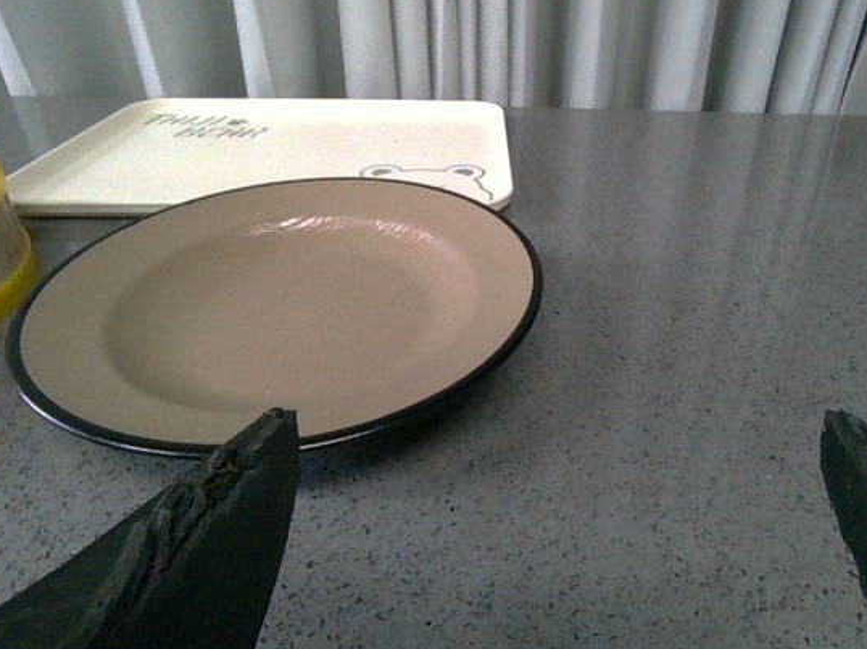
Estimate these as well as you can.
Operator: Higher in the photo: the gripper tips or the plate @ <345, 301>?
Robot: The plate @ <345, 301>
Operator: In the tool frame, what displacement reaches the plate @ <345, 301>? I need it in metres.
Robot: 0.086 m to the left, then 0.103 m down, then 0.205 m forward
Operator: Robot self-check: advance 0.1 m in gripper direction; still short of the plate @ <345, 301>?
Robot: Yes
